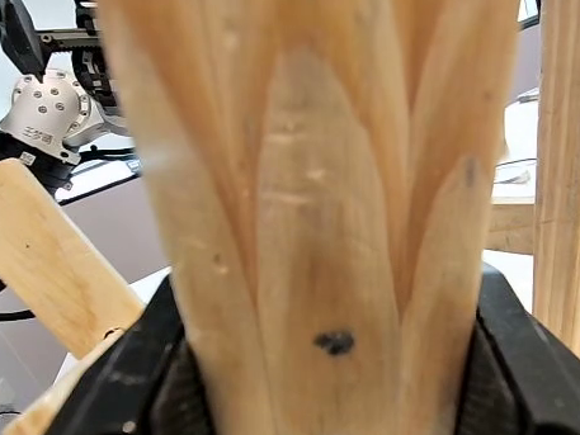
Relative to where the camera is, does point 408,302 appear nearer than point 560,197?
Yes

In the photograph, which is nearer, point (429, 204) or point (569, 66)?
point (429, 204)

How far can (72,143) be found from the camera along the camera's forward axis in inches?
14.05

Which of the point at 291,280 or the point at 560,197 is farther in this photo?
the point at 560,197

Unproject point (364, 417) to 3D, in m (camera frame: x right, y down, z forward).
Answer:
(0.013, 0.034, 0.062)

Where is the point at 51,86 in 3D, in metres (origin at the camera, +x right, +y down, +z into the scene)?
(-0.184, -0.101, 0.327)

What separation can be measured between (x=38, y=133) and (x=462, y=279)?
368 mm

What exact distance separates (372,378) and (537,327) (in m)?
0.028

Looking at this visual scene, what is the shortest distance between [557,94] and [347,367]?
0.110 metres

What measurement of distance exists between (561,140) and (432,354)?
96mm

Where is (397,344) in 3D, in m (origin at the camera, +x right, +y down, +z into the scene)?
(0.017, 0.020, 0.058)

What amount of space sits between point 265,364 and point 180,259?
0.83 inches

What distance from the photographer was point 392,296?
2.20 inches

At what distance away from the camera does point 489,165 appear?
2.20 inches

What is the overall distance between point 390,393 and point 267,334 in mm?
23

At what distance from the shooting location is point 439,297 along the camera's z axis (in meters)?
0.057

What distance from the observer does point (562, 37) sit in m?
0.108

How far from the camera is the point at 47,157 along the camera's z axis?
0.357 meters

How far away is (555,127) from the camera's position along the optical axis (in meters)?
0.116

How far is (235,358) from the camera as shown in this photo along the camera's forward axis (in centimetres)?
6.1

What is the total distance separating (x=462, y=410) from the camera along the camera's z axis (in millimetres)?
63
